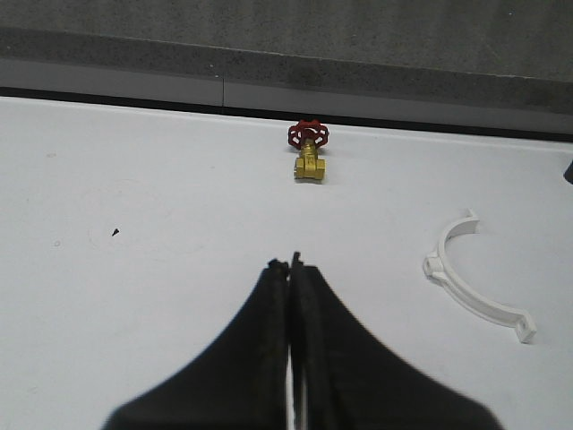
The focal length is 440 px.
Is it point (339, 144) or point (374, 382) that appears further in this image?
point (339, 144)

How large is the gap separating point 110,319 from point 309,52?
1.274ft

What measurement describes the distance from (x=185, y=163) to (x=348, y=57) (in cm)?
24.8

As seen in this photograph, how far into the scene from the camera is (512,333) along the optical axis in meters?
0.40

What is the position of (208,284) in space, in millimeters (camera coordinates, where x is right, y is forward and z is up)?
(-72, 401, -81)

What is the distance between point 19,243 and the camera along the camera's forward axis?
412 millimetres

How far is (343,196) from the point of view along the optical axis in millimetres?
514

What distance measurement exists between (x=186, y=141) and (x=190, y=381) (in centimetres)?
51.3

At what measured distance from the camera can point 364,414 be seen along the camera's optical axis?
0.190ft

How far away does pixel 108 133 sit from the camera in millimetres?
553

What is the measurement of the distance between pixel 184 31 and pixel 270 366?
1.770 ft

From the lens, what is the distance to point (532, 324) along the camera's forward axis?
1.261 feet

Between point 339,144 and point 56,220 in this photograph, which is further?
point 339,144

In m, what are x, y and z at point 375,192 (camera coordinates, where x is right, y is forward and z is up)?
(0.106, 0.525, 0.004)

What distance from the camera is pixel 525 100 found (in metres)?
0.61

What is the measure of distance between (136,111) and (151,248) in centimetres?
24.8

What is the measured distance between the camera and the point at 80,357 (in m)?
0.34

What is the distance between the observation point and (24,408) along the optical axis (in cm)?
30.7

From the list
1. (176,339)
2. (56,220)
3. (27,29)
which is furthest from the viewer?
(27,29)

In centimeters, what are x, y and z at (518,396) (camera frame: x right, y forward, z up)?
(18.5, 35.3, -16.1)

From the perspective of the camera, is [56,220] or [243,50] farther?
[243,50]

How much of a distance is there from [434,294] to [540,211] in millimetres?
209

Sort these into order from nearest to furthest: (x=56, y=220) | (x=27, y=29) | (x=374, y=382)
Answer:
(x=374, y=382)
(x=56, y=220)
(x=27, y=29)
